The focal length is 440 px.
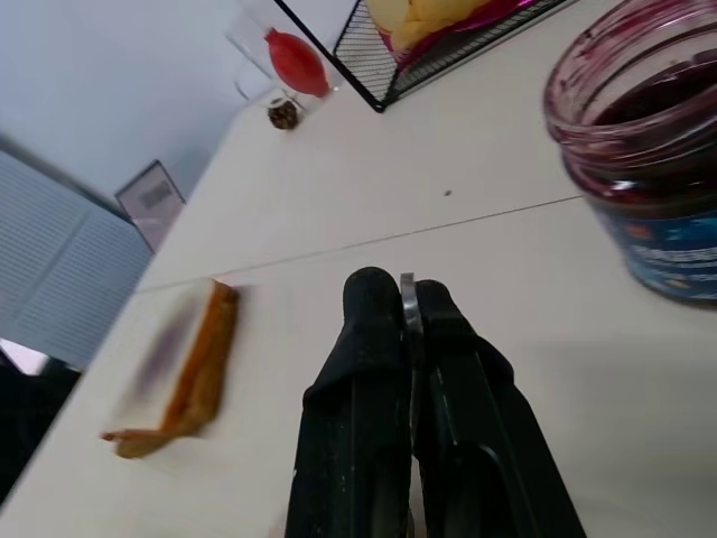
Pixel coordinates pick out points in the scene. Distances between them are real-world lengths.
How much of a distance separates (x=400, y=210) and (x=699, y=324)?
0.182 metres

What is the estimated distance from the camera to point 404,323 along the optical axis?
7.9 cm

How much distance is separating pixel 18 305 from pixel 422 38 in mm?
1503

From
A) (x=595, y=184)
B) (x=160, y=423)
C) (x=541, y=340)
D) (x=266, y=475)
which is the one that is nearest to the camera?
(x=595, y=184)

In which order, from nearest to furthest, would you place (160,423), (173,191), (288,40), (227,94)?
(160,423)
(288,40)
(227,94)
(173,191)

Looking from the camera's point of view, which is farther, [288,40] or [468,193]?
[288,40]

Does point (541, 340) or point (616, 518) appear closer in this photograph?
point (616, 518)

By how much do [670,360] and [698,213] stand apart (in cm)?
5.5

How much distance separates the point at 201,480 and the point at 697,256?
28.9 cm

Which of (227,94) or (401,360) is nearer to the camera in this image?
(401,360)

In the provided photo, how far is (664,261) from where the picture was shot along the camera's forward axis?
0.135m

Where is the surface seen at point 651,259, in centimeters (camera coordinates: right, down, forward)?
(9.4, -0.3, 13.8)

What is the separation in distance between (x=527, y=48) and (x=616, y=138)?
0.226m

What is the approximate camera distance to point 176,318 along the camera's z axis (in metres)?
0.382

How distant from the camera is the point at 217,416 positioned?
312mm

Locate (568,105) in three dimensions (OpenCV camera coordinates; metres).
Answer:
(0.061, -0.046, 0.124)

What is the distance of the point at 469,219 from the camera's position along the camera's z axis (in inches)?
9.60

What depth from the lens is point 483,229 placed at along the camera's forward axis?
0.763ft

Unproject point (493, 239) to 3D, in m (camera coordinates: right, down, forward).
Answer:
(0.071, -0.015, 0.223)

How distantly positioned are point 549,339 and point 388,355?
130mm

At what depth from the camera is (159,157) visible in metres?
1.104

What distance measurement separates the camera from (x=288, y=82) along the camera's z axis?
517 mm

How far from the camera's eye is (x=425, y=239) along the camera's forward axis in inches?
10.25
